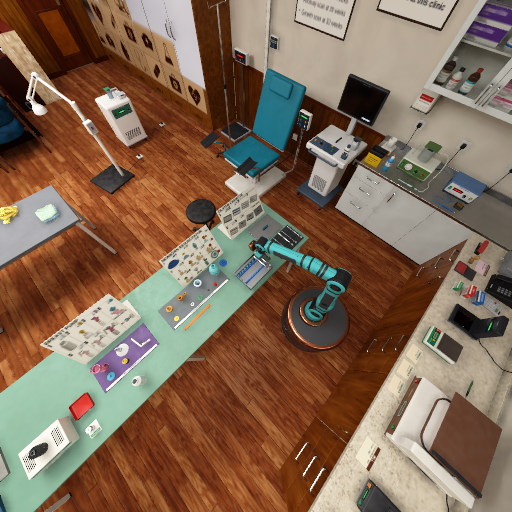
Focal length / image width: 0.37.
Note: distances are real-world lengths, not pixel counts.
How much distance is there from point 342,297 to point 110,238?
3.03m

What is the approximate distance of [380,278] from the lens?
8.443 feet

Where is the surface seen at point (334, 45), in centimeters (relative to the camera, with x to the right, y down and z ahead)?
(82.4, -221.0, 218.4)

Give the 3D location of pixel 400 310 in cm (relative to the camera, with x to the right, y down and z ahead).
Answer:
(139.8, 52.7, 201.4)

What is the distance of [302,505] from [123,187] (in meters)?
3.86

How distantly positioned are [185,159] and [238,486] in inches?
158.09

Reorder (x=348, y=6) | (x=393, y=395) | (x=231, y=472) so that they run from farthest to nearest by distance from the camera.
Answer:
(x=348, y=6)
(x=231, y=472)
(x=393, y=395)

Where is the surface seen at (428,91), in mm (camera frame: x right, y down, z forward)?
(1526, -1455, 1841)

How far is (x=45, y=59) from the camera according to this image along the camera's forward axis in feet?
13.66

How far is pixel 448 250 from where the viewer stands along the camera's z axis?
2.11 metres

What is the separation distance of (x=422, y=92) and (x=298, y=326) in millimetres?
2383

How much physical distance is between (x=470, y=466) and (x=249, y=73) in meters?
4.45

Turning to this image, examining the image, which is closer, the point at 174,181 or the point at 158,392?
the point at 158,392

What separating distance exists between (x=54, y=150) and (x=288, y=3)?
3990 mm

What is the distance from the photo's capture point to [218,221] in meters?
2.89

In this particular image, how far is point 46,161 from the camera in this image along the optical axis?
332.4cm

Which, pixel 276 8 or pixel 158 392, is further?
pixel 276 8

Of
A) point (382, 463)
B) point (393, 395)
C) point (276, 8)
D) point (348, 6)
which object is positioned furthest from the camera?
point (276, 8)

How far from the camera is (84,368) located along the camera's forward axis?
136.5 centimetres

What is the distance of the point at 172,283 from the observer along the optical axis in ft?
5.36

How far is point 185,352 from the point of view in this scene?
1.42 metres

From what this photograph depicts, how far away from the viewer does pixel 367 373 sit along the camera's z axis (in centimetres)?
166.6

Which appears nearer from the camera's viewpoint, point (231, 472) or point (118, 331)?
point (118, 331)
